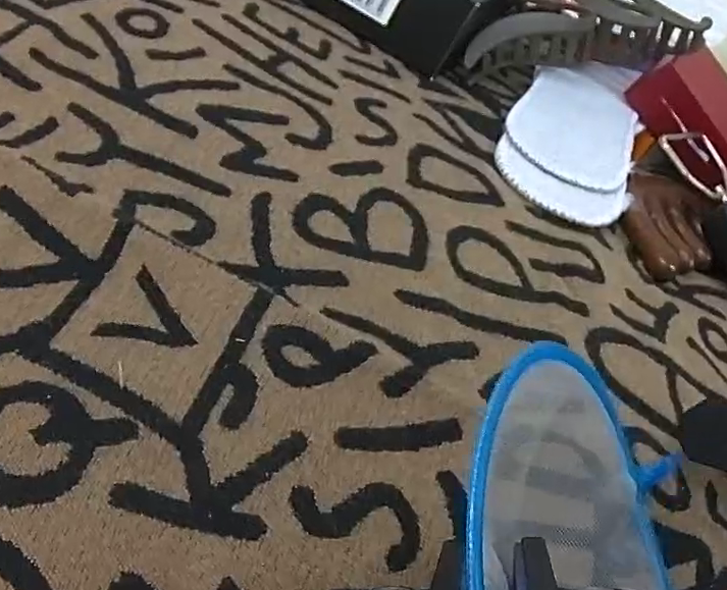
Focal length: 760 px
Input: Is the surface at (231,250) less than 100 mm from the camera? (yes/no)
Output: No
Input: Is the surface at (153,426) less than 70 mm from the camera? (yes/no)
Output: No
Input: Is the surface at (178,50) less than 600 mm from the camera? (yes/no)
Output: Yes
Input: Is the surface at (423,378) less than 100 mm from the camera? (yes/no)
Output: No
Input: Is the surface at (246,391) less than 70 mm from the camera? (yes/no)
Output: No
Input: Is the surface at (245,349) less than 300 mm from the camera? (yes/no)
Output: Yes
